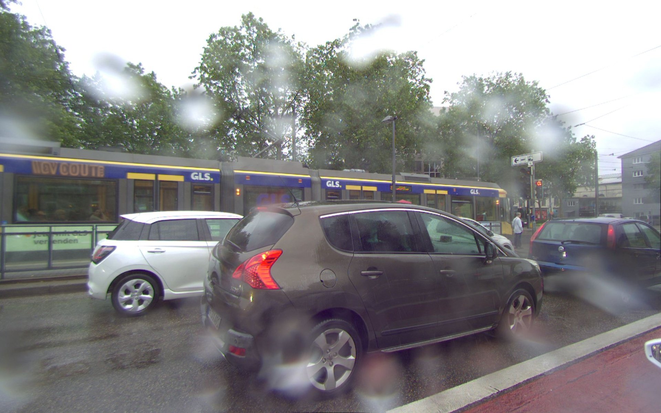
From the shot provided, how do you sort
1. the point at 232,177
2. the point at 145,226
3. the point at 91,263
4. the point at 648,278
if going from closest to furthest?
the point at 91,263 → the point at 145,226 → the point at 648,278 → the point at 232,177

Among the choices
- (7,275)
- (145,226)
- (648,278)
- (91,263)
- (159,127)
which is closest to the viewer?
(91,263)

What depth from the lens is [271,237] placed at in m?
2.54

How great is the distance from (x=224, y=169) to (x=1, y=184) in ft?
18.2

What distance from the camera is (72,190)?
927 centimetres

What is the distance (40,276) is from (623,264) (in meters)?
10.6

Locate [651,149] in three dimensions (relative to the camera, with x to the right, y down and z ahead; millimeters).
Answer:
(57831, -10363, 61542)

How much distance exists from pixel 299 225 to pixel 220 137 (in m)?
31.8

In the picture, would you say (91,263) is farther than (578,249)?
No

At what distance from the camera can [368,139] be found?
3012 centimetres

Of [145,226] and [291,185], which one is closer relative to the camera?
[145,226]

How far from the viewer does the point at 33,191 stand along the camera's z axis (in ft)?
28.9

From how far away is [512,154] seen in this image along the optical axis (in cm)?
1666

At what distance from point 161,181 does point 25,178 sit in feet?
10.4

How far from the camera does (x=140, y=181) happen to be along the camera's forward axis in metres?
10.1

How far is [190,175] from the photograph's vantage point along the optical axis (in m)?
10.8

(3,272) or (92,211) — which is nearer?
(3,272)

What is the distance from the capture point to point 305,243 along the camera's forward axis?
9.02ft

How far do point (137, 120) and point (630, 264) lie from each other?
50.8 meters

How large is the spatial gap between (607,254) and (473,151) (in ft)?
139

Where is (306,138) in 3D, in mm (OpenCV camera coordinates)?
(-3101, -8015, 39934)

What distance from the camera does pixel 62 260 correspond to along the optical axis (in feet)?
27.3

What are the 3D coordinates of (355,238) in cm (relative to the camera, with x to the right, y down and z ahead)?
(19, 24, 290)
